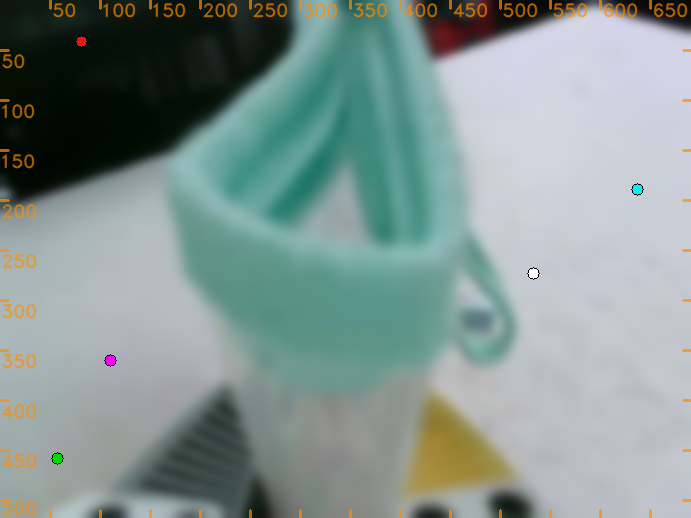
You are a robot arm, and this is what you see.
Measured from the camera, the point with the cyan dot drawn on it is 37.5cm away.
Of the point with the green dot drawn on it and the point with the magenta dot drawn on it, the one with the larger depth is the point with the magenta dot drawn on it.
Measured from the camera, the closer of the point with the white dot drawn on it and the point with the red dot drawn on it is the point with the white dot drawn on it.
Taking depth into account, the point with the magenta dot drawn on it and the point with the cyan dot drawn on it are 39.4cm apart.
